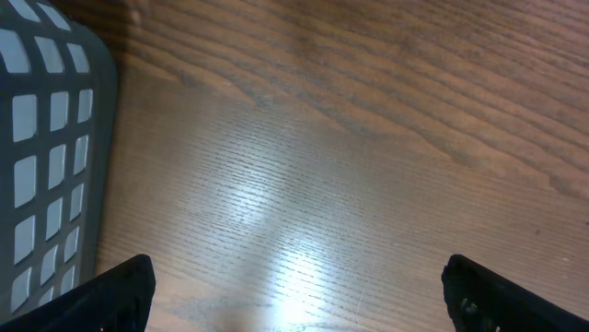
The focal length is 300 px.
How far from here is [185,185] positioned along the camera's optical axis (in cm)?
26.0

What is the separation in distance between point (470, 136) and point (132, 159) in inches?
10.97

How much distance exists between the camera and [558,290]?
267mm

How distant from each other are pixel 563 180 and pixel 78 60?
35.9 centimetres

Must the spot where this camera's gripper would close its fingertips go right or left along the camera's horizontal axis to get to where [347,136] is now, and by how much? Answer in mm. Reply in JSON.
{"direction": "right", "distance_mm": 41}

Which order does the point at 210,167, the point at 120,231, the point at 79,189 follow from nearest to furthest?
1. the point at 79,189
2. the point at 210,167
3. the point at 120,231

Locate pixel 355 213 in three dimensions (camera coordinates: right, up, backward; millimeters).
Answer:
(50, -40, -258)

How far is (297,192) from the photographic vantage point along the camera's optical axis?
0.838 ft

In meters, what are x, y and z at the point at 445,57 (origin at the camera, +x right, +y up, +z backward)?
(0.109, 0.080, -0.217)

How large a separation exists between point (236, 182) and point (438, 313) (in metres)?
0.227

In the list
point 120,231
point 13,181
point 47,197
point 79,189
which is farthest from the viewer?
point 120,231

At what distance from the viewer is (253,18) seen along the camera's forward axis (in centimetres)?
21.8

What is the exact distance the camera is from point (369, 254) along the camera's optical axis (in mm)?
268

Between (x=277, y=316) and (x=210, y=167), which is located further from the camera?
(x=277, y=316)

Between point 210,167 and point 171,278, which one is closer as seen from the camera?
point 210,167

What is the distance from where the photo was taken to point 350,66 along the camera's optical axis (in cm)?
22.3

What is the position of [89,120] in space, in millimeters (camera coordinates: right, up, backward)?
(-139, 31, -199)

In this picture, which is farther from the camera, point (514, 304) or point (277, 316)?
point (277, 316)

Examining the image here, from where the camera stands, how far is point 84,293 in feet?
0.233

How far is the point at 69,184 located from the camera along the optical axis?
0.195 m

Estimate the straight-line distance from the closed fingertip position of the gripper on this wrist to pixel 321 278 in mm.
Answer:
198

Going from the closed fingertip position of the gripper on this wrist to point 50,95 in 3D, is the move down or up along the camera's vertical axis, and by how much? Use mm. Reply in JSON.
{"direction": "up", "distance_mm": 71}

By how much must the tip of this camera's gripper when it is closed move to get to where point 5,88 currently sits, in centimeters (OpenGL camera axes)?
(-12.7, 6.8, -3.5)

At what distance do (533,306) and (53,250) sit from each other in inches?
10.01

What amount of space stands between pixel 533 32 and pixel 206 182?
272 mm

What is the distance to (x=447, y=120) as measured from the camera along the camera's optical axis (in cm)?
23.0

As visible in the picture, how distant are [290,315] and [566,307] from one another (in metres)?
0.255
